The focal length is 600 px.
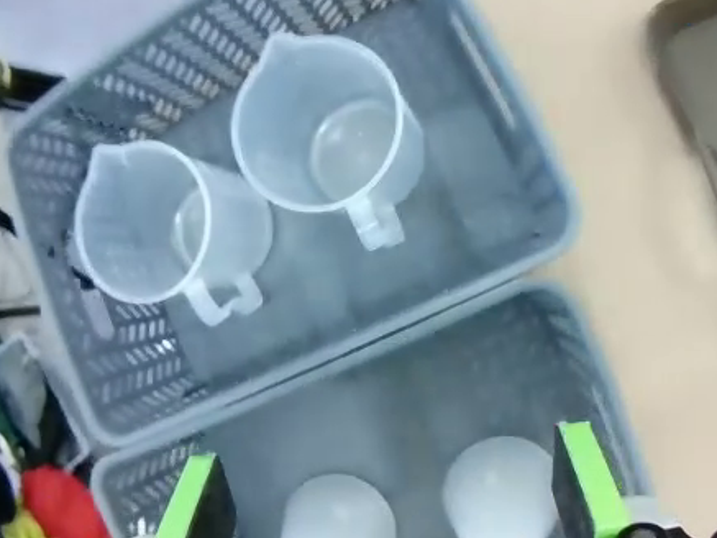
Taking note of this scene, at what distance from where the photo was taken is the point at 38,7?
1592 mm

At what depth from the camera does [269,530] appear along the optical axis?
1.432ft

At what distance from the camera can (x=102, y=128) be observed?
15.62 inches

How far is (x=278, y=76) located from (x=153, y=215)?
0.148 m

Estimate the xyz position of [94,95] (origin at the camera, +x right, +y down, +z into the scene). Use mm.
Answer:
(-172, -115, 354)

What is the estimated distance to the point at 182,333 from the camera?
449 mm

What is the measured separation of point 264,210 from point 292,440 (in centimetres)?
17.1

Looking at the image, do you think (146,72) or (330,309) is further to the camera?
(330,309)

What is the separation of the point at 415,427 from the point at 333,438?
2.43 inches

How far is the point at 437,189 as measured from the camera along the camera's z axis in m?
0.403

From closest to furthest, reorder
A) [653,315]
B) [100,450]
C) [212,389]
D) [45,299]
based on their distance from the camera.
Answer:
[45,299] < [653,315] < [212,389] < [100,450]

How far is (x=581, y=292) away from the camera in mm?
390

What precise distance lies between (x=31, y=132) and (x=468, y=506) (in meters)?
0.372

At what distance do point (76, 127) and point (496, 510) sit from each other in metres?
0.369

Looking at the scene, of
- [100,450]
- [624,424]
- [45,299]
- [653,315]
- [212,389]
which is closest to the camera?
[624,424]

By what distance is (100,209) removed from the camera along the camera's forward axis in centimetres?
35.7

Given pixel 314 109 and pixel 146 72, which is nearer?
pixel 146 72

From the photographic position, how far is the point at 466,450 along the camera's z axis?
39.9cm

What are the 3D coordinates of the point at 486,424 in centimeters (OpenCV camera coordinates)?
(8.9, 10.7, 39.7)

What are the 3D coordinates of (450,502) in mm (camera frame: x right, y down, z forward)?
(63, 158, 380)

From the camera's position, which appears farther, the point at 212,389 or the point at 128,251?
the point at 212,389

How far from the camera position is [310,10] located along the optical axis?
0.379 meters

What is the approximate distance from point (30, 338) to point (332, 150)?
1356mm
